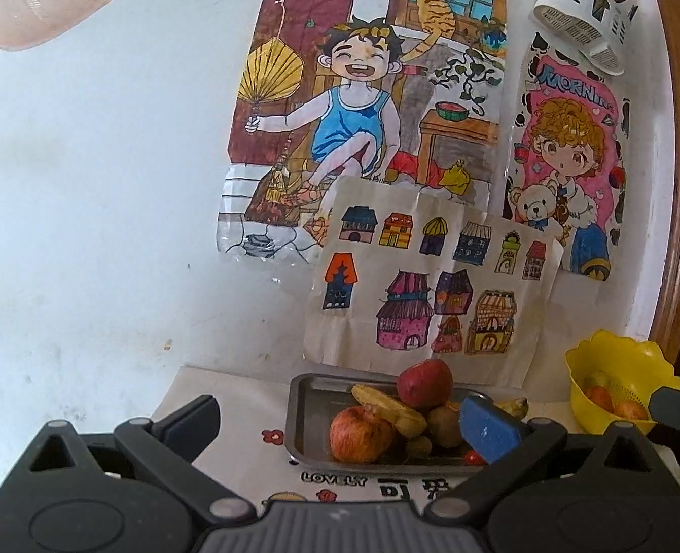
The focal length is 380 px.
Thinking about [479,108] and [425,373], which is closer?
[425,373]

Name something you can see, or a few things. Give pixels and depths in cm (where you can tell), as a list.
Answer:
- paler apple (361, 436): 34.4 cm
- dark red apple (424, 383): 42.2 cm
- white printed cloth (246, 433): 39.0 cm
- metal tray (309, 403): 47.7 cm
- yellow bowl (606, 357): 54.2 cm
- white cutlery holder (580, 12)

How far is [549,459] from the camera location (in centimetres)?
7.3

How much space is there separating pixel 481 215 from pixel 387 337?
0.23 meters

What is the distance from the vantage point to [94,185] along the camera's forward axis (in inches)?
18.30

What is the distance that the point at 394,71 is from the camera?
0.48 meters

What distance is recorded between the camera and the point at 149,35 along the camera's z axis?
434mm

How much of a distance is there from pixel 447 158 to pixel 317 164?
7.19 inches

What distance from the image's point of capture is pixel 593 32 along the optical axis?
16.62 inches

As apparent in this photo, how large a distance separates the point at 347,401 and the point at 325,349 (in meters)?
0.08

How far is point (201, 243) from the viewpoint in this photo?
19.48 inches

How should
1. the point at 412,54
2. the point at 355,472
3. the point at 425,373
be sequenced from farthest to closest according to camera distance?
the point at 412,54, the point at 425,373, the point at 355,472

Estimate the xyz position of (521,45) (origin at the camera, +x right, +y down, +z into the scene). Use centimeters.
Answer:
(29.0, -38.2, 47.3)

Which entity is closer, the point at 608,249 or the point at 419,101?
the point at 419,101

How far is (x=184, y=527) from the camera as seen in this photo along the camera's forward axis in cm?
4.7

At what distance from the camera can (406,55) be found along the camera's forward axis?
47.2 centimetres

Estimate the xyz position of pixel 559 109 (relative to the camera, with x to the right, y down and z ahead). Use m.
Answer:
(0.359, -0.284, 0.500)

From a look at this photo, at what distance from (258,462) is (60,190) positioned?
1.644 feet
